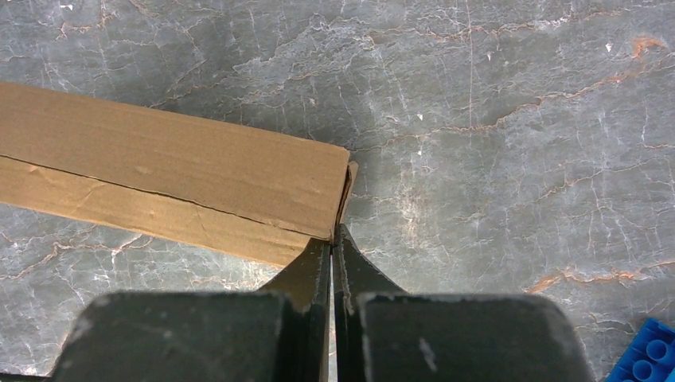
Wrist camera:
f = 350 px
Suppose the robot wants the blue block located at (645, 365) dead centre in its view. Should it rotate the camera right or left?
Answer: right
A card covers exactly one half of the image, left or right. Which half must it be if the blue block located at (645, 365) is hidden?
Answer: right
